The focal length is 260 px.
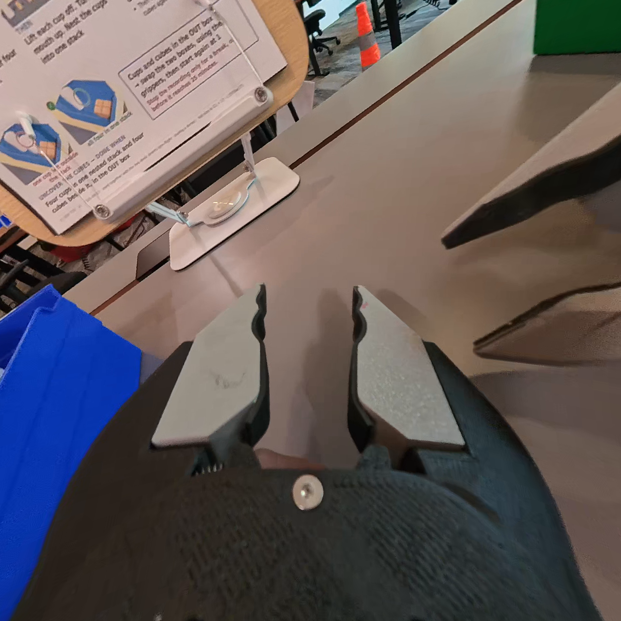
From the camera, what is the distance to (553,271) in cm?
15.8

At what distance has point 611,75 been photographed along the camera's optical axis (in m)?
0.227

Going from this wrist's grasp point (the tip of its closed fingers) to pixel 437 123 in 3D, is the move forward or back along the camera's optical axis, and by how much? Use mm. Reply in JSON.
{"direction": "forward", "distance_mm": 148}

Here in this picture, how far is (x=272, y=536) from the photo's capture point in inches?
1.73

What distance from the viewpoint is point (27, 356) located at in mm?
176

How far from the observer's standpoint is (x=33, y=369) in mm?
176

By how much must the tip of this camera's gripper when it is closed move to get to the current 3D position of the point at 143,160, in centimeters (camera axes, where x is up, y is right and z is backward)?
(13.2, -16.3, -10.2)

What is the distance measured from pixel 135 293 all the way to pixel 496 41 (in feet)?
2.012

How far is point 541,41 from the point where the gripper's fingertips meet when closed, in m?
0.389

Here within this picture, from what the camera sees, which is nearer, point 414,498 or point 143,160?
point 414,498

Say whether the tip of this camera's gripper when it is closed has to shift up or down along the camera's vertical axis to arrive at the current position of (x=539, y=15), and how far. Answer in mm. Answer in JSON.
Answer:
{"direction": "up", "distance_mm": 286}

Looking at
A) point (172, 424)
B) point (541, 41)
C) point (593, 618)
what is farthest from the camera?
point (541, 41)

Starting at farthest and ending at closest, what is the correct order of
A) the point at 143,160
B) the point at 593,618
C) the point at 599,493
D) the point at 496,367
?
1. the point at 143,160
2. the point at 496,367
3. the point at 599,493
4. the point at 593,618

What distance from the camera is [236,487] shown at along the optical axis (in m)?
0.050

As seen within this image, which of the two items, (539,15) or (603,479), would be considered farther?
(539,15)

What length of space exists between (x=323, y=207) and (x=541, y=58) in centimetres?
28.3

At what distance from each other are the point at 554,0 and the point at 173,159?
0.395 meters

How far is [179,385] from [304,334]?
140 millimetres

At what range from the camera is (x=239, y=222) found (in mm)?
367

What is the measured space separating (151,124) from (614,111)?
31.9 cm

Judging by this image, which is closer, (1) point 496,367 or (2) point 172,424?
(2) point 172,424

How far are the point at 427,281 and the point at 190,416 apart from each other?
0.578ft

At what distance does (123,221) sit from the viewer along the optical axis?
10.90 inches

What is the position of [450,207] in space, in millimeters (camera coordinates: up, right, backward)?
(87, 119, -221)

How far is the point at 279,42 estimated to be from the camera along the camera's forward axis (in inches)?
9.97

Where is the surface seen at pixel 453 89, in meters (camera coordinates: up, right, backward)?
(0.278, 0.180, -0.327)

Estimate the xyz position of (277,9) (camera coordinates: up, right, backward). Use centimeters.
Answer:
(28.3, -3.1, -24.5)
